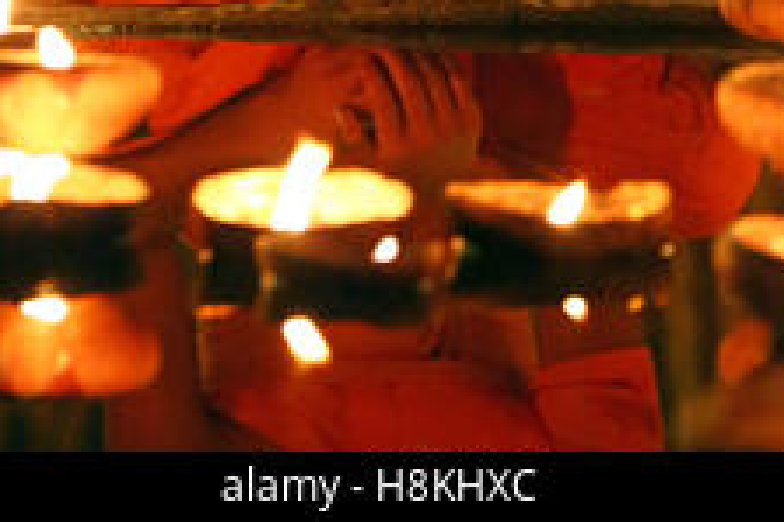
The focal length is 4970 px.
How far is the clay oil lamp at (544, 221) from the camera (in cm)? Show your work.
Endpoints: (451, 221), (673, 221)
Real size ~ 20.0 cm
Size in pixels = 673 - 451 = 222 px
Depth = focal length * real size / size in pixels = 4970 * 20.0 / 222 = 447.7 cm
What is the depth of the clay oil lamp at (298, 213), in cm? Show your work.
Endpoints: (206, 286), (409, 187)
Real size ~ 20.6 cm
Size in pixels = sqrt((409 - 206)**2 + (286 - 187)**2) = 226 px
Depth = focal length * real size / size in pixels = 4970 * 20.6 / 226 = 453.0 cm
